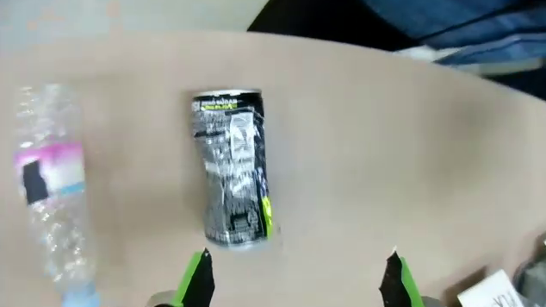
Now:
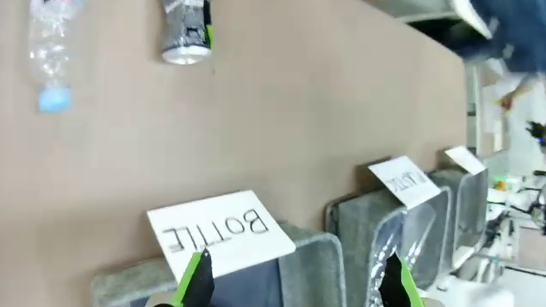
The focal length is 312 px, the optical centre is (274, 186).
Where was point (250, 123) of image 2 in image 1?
[323, 281]
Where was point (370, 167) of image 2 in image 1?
[459, 296]
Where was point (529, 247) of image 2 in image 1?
out of view
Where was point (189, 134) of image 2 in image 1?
[246, 306]
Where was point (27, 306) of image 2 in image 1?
out of view
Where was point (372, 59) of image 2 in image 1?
[484, 156]
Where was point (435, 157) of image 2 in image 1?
[533, 245]
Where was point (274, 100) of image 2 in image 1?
[356, 248]
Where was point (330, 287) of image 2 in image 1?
out of view
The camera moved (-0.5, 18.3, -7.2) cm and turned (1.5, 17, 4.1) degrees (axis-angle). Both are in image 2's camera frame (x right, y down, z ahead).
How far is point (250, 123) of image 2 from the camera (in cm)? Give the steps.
Match in image 1: (323, 281)
Lens distortion: small
With the camera's turn undone = (323, 281) rotated by (-1.5, -17, -4.1) degrees = (237, 289)
Shift in y = 289 - 123 = 166 px
Pixels from centre = 289 - 186 = 103 px
Depth = (focal length · move down - pixels from centre · move ahead) / shift = (312 · 18.3 - 103 · (-7.2)) / 166 = (5709.6 - (-741.6)) / 166 = 6451.2 / 166 = 38.9 cm
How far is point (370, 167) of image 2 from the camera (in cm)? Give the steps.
Match in image 1: (459, 296)
Lens distortion: too large to triangulate
Depth by eye ≈ 49.5 cm
